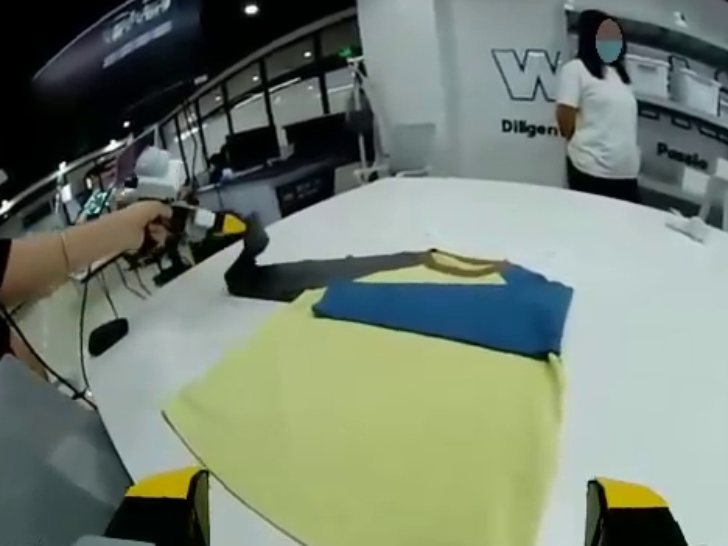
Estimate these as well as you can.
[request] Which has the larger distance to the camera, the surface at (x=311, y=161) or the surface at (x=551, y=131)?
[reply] surface at (x=311, y=161)
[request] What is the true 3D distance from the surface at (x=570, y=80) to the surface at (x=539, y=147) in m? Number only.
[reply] 1.26
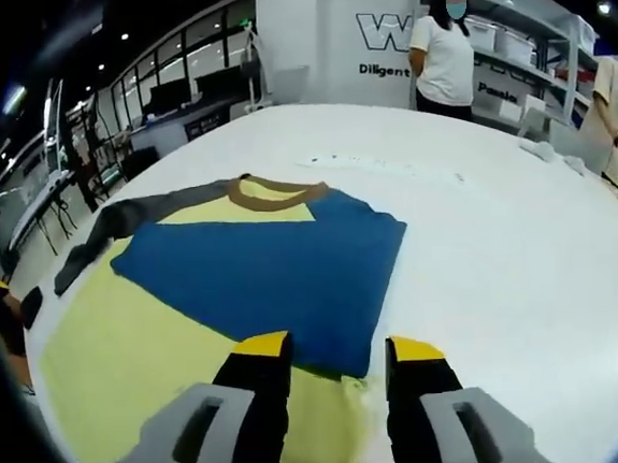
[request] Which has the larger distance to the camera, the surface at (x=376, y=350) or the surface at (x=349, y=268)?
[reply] surface at (x=349, y=268)
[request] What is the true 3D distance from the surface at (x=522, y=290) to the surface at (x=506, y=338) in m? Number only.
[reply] 0.06
